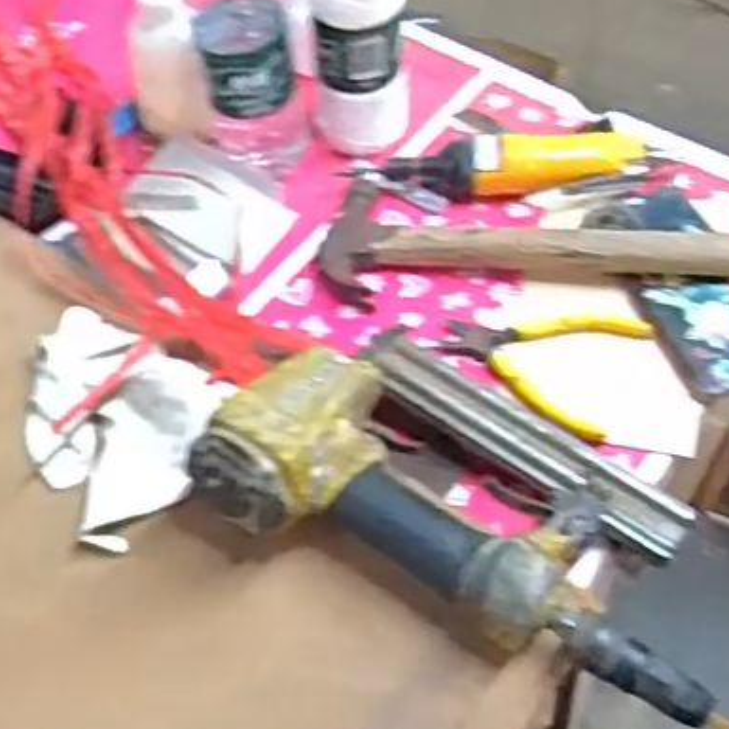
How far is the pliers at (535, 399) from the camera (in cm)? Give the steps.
Edge pixels: (447, 339), (653, 338)
Real span across the view ≈ 12.9 cm
Apparent span = √((653 - 447)² + (339 - 338)²) = 206 px
Focal length ≈ 1080 px
Depth = focal length · real span / apparent span = 1080 · 12.9 / 206 = 67.6 cm
